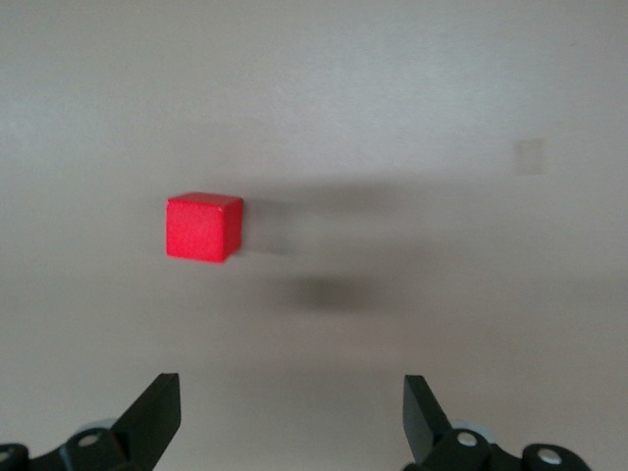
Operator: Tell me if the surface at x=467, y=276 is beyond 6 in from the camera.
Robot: yes
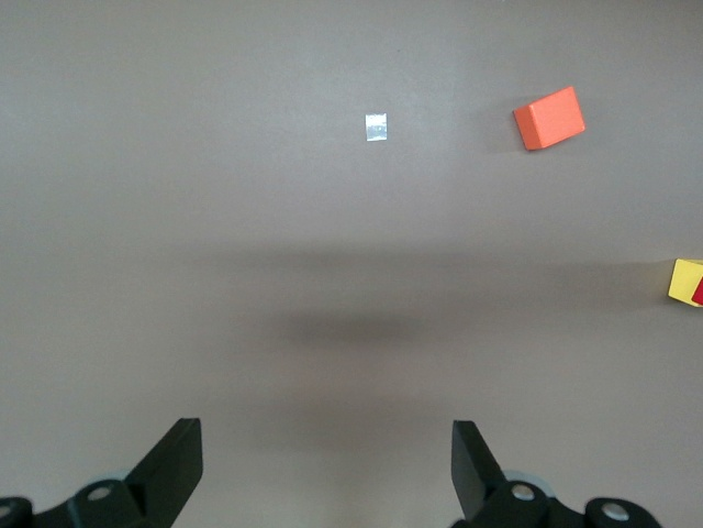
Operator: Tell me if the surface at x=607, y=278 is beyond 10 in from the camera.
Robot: yes
